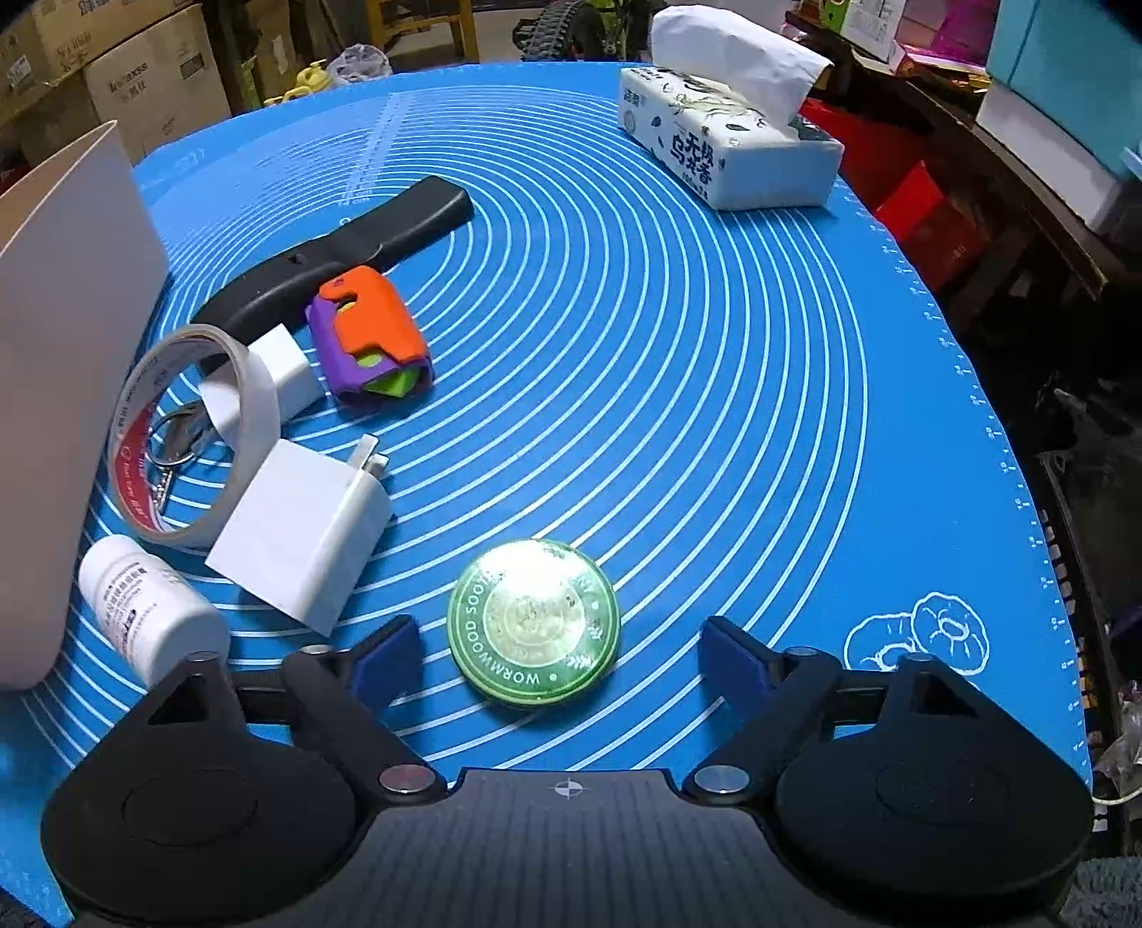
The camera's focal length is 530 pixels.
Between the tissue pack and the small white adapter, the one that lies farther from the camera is the tissue pack.
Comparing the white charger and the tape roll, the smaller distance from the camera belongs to the white charger.
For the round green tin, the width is 5 cm.
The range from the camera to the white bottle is 12 cm.
